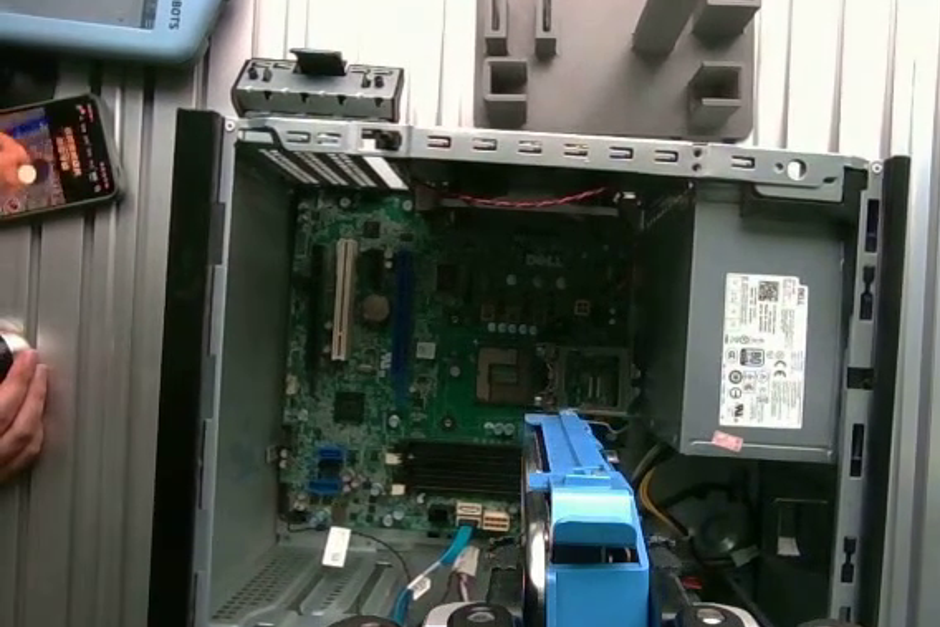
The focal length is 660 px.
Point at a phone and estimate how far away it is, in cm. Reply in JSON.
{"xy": [60, 166], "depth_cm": 47.8}
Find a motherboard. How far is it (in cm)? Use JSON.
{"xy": [447, 323], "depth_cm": 47.4}
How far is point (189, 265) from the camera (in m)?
0.32
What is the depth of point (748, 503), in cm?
48.3
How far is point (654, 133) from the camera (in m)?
0.49
